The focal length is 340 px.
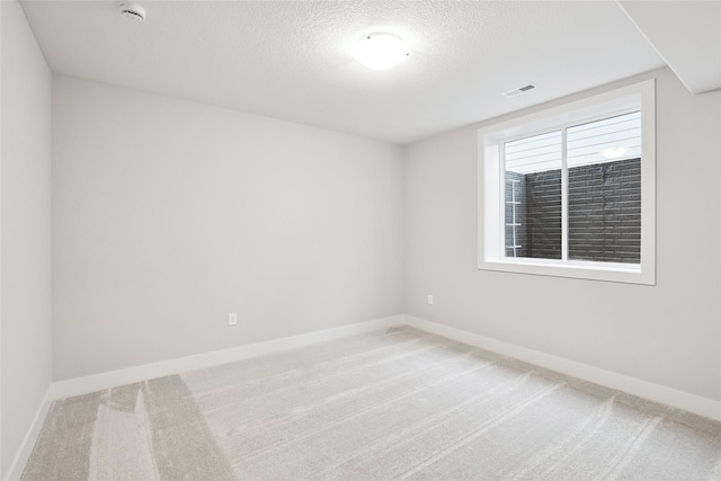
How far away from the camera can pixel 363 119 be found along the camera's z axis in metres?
3.75

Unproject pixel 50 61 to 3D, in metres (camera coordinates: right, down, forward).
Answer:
(-2.18, -1.26, 2.43)

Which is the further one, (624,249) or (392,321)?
(392,321)

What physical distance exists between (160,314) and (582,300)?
3.68 m

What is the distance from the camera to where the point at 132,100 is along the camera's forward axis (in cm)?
289

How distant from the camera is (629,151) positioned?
2916 millimetres

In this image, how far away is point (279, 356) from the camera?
3.51 m

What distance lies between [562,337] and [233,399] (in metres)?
2.83

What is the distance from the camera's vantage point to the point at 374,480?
1727 mm

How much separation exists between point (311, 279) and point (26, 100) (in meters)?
2.71

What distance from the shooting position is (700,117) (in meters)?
2.36

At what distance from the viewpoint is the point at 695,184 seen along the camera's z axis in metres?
2.39

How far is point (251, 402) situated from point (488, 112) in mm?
3364

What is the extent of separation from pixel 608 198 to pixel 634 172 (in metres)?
0.27

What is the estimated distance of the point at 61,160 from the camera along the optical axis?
8.62 ft

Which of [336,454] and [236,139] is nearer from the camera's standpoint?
[336,454]

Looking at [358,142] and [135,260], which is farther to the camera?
[358,142]

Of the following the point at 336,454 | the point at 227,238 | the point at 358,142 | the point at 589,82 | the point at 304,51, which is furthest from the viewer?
the point at 358,142

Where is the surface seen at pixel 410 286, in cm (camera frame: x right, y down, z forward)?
(69, 63, 474)

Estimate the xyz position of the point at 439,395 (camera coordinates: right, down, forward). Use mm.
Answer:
(603, 1181, 2621)

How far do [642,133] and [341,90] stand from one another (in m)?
2.37

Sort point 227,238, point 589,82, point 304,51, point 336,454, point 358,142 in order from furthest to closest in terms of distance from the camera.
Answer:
1. point 358,142
2. point 227,238
3. point 589,82
4. point 304,51
5. point 336,454

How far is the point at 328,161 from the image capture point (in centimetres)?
409
